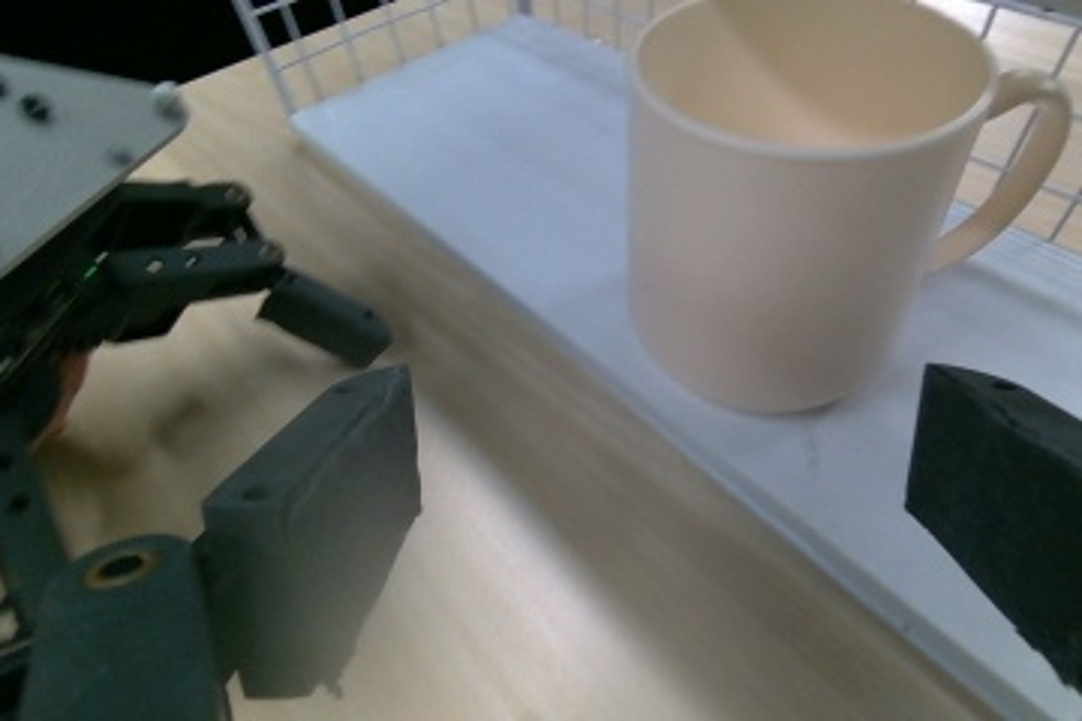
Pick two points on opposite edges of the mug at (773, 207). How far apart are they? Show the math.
True span ≈ 11.0 cm
Endpoints: (632, 207), (1023, 207)
Span in pixels = 1023 − 632 = 391 px
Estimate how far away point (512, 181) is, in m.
0.278
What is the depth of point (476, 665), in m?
0.170
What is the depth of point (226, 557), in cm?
6.4
